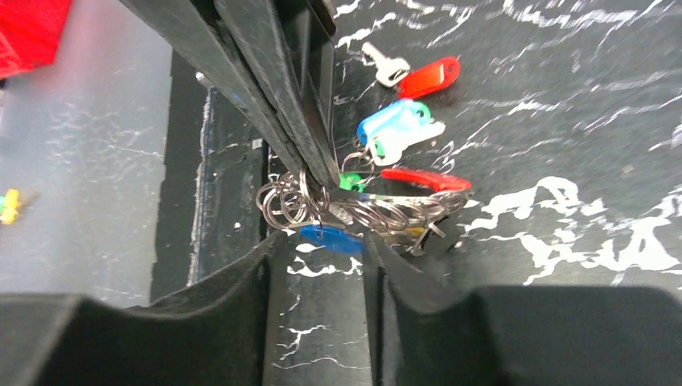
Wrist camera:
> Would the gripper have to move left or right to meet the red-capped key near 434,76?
Right
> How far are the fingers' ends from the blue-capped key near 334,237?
1.0 cm
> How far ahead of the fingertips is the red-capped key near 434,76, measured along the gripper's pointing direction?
13.6 cm
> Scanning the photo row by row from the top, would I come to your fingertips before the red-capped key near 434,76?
No
